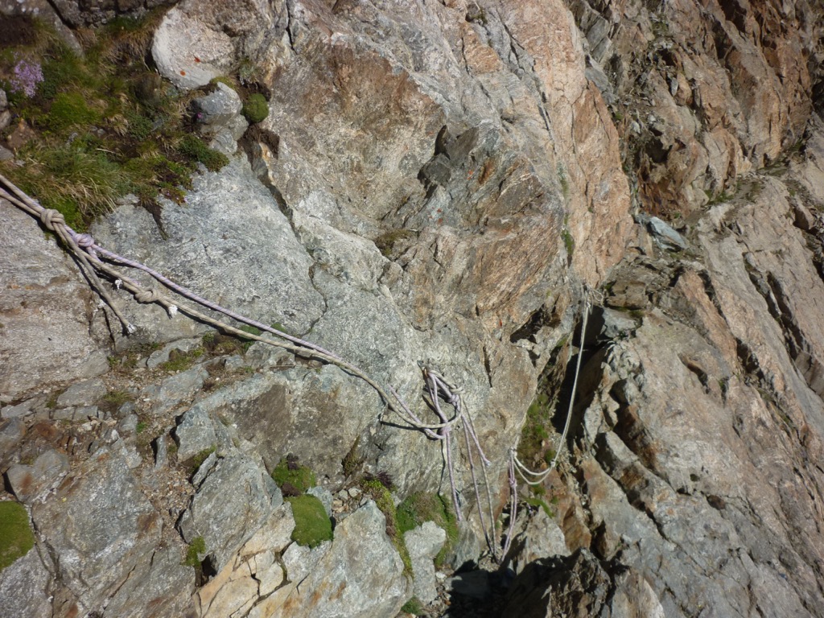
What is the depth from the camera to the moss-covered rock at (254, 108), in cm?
235.0
